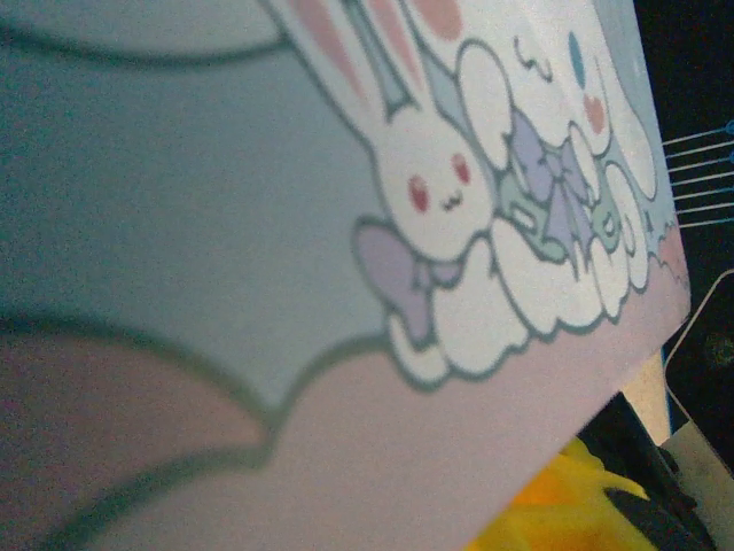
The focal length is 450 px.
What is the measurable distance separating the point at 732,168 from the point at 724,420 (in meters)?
0.56

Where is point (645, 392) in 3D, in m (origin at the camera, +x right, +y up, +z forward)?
(0.268, -0.113, 0.425)

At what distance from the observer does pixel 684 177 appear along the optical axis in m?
0.56

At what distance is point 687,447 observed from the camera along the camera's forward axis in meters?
0.13

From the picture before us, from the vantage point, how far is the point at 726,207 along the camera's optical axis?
0.53 metres

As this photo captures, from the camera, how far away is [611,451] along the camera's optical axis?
132mm

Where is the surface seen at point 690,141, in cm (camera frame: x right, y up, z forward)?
(40.8, 16.7, 55.5)

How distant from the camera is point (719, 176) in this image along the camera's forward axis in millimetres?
535

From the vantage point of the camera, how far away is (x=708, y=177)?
542 mm

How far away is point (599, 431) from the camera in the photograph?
0.450ft

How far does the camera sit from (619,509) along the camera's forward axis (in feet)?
0.19

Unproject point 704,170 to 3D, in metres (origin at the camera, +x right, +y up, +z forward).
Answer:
(0.417, 0.129, 0.544)

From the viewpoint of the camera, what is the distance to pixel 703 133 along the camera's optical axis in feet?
1.79

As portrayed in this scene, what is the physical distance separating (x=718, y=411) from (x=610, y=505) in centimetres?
8.3
